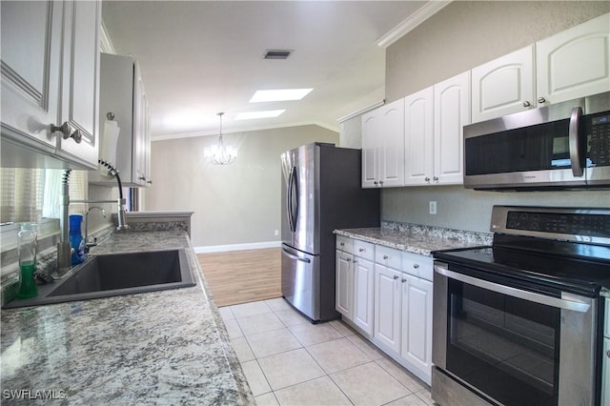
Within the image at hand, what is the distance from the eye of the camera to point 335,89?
454 centimetres

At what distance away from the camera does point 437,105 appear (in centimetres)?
214

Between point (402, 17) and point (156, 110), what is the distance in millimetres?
3475

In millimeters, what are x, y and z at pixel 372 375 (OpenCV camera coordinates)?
(479, 1226, 2094)

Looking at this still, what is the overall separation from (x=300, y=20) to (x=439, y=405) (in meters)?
2.94

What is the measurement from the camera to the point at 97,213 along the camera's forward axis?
96.6 inches

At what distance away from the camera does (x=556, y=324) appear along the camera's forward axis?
122cm

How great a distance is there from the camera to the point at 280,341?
2592 mm

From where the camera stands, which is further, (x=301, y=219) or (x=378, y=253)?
(x=301, y=219)

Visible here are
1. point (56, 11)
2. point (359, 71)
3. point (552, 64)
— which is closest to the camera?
point (56, 11)

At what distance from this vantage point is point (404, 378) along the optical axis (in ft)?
6.72

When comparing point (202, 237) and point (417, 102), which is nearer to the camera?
point (417, 102)

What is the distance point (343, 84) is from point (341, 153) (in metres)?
1.88

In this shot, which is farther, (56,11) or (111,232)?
(111,232)

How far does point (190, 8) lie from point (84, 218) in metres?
1.61

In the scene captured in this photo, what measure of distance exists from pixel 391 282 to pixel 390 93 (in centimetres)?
197

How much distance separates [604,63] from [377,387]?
2148 millimetres

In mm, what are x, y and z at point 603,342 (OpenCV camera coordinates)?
(1130, 528, 1111)

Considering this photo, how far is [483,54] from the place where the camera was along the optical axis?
219cm

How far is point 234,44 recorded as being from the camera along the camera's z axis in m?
2.66

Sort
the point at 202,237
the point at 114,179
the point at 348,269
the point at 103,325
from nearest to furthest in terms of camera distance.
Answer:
the point at 103,325 → the point at 114,179 → the point at 348,269 → the point at 202,237

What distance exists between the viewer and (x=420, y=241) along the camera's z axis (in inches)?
84.6

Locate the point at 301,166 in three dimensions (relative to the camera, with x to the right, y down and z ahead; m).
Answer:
(-0.04, -0.39, 3.11)
